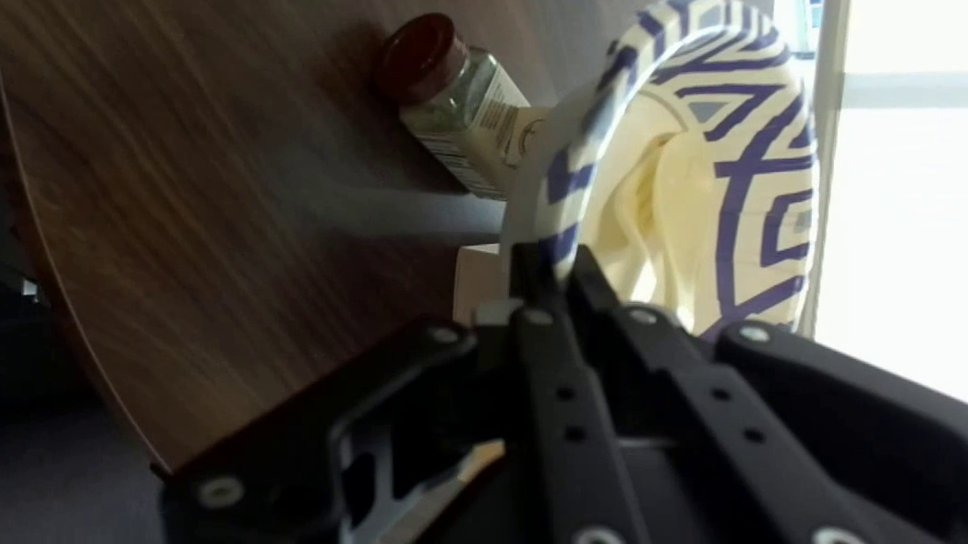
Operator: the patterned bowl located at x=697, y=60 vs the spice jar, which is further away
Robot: the spice jar
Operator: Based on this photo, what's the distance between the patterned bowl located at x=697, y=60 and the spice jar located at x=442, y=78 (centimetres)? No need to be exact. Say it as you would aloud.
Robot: thirteen centimetres
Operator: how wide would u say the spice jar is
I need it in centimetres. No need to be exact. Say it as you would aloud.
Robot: five centimetres
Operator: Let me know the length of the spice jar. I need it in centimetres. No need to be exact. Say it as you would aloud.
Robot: eight centimetres
